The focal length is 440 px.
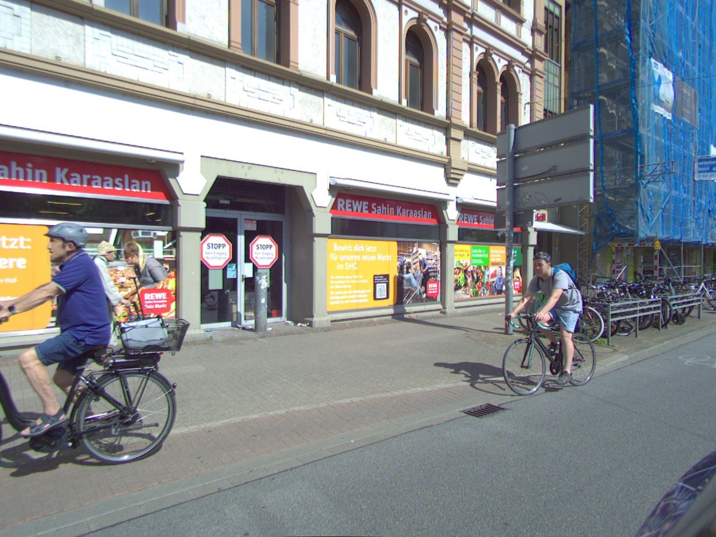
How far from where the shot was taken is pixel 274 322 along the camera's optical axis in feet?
32.5

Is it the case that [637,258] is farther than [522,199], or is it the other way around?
[637,258]

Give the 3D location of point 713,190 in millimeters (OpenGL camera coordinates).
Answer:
(18506, 3901, -24244)

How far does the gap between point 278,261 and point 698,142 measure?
72.3 feet

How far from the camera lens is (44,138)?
6.06 metres

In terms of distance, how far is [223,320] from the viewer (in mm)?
10020

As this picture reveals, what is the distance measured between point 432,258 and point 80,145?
8905mm

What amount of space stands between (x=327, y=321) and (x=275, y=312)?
139 cm

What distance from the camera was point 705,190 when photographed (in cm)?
2324

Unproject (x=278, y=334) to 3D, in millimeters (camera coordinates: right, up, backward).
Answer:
(-1539, -1231, -8515)

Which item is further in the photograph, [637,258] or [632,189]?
[637,258]

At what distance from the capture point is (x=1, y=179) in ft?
20.1

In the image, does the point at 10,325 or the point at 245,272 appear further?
the point at 245,272

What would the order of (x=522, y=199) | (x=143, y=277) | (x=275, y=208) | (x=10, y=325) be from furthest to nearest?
1. (x=275, y=208)
2. (x=522, y=199)
3. (x=143, y=277)
4. (x=10, y=325)

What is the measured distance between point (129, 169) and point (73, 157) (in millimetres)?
844

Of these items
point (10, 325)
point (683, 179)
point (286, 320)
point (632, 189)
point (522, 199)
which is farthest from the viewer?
point (683, 179)

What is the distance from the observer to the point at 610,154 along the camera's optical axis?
2062 cm

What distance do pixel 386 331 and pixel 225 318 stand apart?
3.77 m

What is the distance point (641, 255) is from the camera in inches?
917

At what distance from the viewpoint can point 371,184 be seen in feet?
33.9

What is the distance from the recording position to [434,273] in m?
12.7

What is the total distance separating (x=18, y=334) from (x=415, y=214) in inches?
398

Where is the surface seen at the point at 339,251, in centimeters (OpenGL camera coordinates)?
(-45, 39, -1036)
